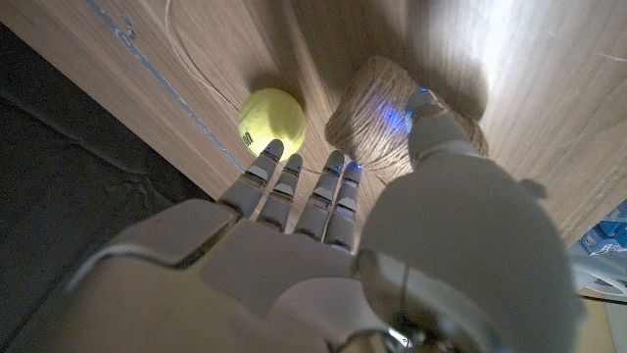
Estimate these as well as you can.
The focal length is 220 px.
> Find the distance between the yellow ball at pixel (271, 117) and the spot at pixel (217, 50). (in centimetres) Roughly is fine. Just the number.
9
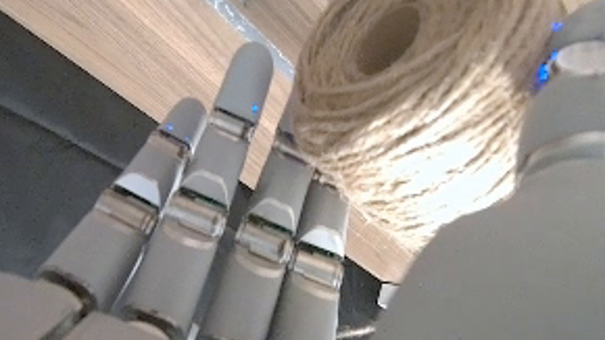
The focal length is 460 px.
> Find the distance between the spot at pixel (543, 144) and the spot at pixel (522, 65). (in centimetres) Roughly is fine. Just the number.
3
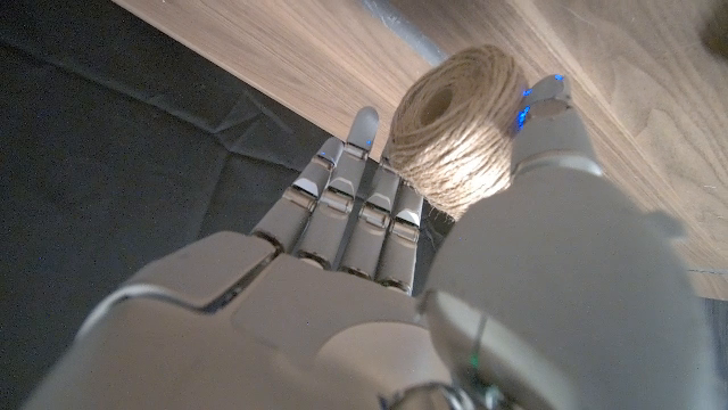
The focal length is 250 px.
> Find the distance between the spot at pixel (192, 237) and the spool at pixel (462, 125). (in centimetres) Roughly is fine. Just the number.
42
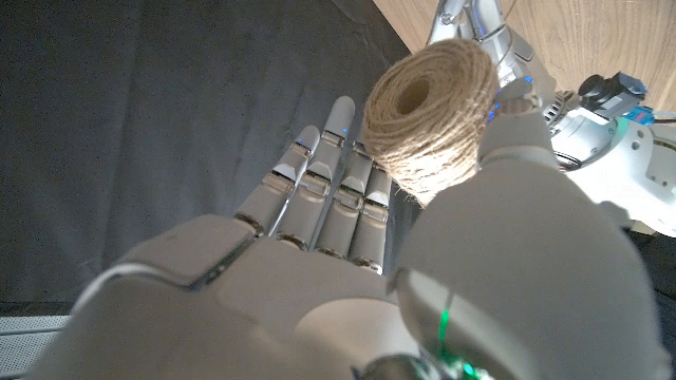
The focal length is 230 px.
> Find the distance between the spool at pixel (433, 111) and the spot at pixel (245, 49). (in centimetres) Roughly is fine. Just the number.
50
